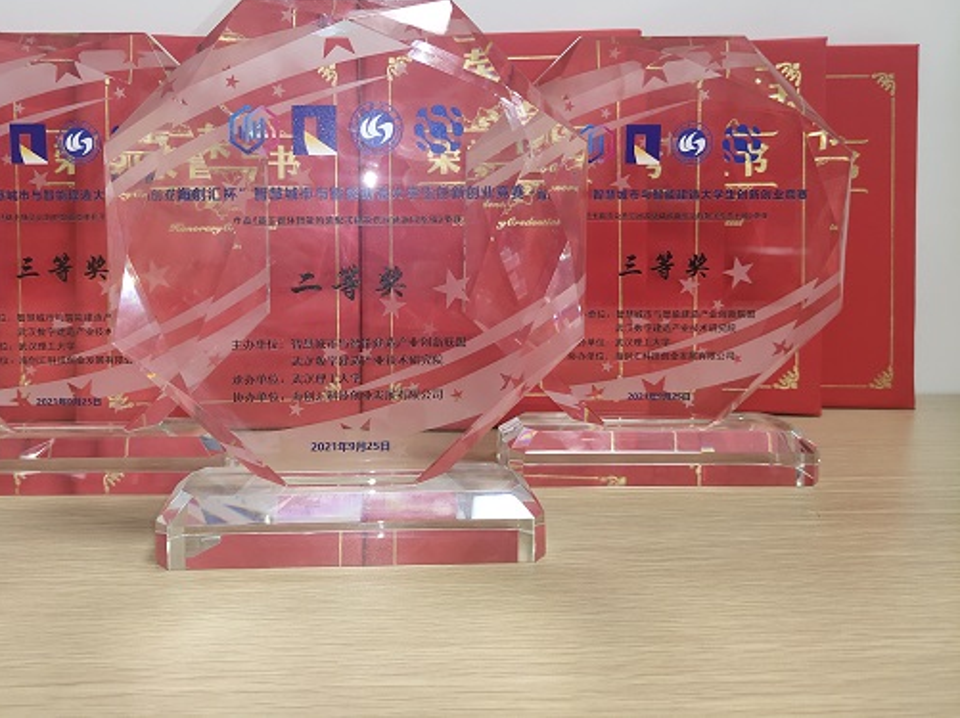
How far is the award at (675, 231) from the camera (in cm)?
43.7
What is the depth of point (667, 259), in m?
0.411
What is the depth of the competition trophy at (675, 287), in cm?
43.7
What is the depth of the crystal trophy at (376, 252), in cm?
35.0
